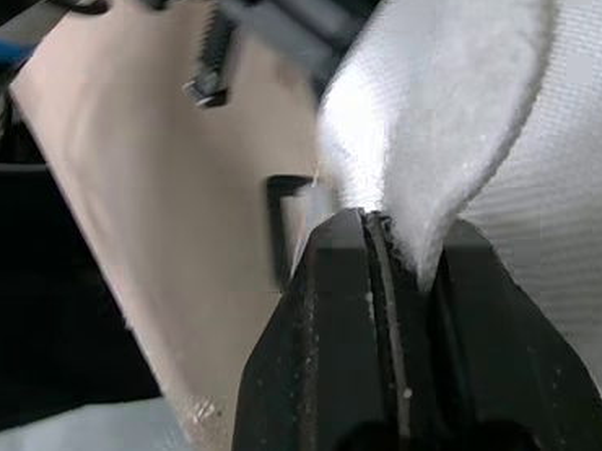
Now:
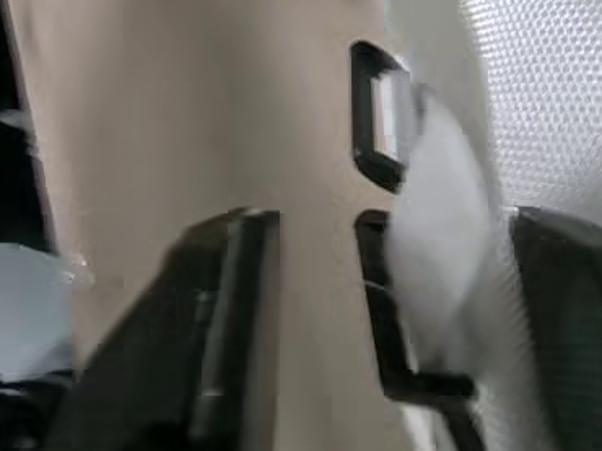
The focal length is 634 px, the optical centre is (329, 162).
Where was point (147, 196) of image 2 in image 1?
[214, 329]
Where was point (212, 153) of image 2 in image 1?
[248, 276]
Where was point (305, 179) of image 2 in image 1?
hidden
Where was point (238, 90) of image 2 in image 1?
[249, 215]
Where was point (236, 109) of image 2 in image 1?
[253, 232]
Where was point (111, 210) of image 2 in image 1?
[193, 350]
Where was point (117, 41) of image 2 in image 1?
[155, 205]
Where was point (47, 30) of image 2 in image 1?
[106, 213]
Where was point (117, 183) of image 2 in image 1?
[191, 325]
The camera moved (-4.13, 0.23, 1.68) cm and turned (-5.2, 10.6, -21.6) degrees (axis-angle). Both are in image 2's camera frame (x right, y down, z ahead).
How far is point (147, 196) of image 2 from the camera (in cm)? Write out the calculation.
Match in image 1: (214, 329)
Lens distortion: small
With the camera's turn undone = (214, 329) rotated by (5.2, -10.6, 21.6) degrees = (47, 200)
Shift in x = 47 - 147 = -100 px
Pixels from centre = 47 - 329 = -282 px
Depth = (focal length · move right - pixels from centre · move ahead) / shift = (634 · (-4.13) - (-282) · 1.68) / (-100) = (-2618.42 - (-473.76)) / (-100) = -2144.66 / (-100) = 21.4 cm
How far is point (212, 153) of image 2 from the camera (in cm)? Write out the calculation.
Match in image 1: (248, 276)
Lens distortion: small
With the camera's turn undone = (248, 276) rotated by (5.2, -10.6, 21.6) degrees = (101, 161)
Shift in x = 101 - 212 = -111 px
Pixels from centre = 101 - 329 = -228 px
Depth = (focal length · move right - pixels from centre · move ahead) / shift = (634 · (-4.13) - (-228) · 1.68) / (-111) = (-2618.42 - (-383.04)) / (-111) = -2235.38 / (-111) = 20.1 cm
